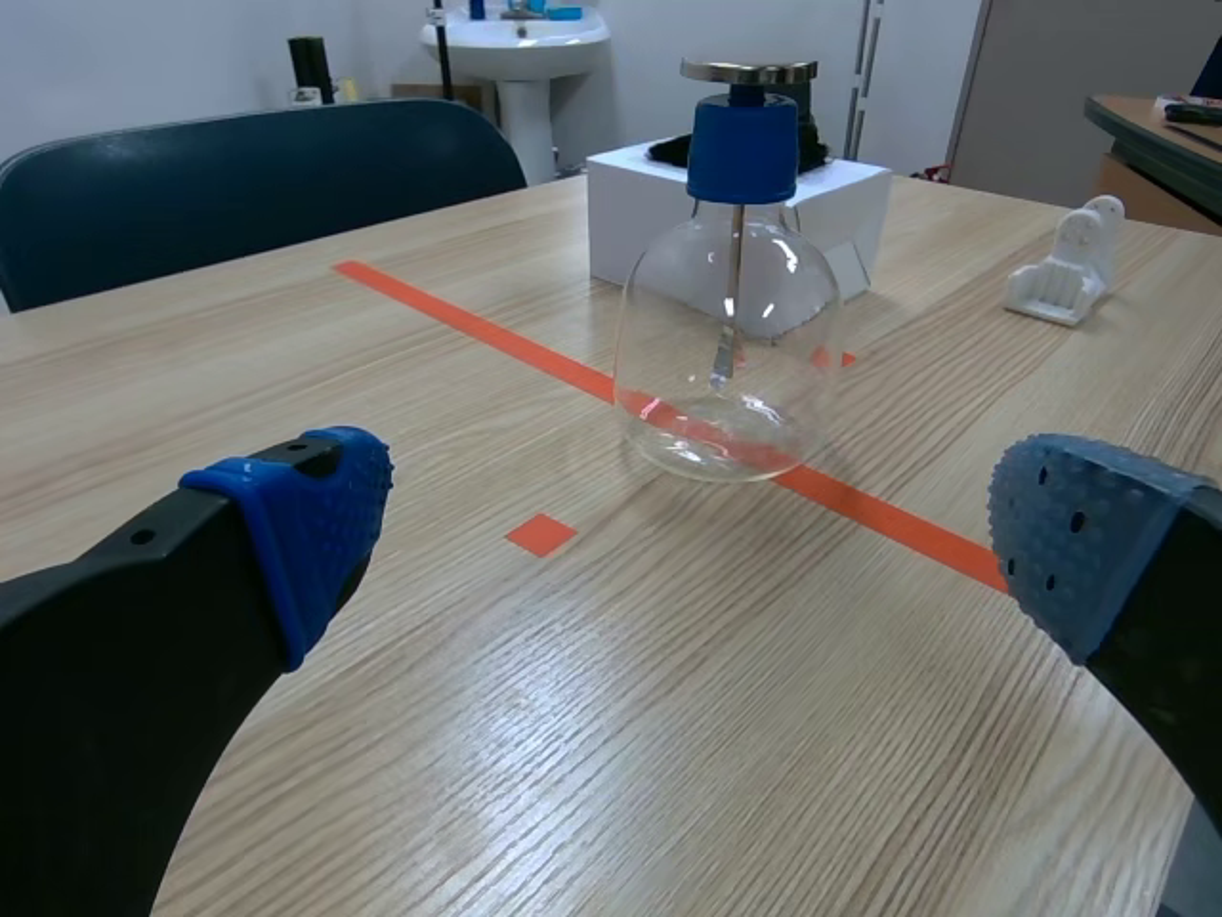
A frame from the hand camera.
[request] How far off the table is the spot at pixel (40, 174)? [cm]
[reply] ~5.7 centimeters
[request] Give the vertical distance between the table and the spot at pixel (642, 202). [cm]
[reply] ~5.7 centimeters
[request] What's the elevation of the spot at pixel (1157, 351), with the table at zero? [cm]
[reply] ~0.0 centimeters
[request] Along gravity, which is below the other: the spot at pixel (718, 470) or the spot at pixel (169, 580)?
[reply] The spot at pixel (718, 470)
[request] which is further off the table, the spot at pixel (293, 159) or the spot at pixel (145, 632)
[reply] The spot at pixel (145, 632)
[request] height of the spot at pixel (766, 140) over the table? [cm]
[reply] ~12.9 centimeters
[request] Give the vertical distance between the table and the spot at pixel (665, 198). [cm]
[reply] ~6.3 centimeters
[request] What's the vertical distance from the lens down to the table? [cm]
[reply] ~18.1 centimeters
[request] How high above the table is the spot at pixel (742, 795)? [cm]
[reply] ~0.0 centimeters
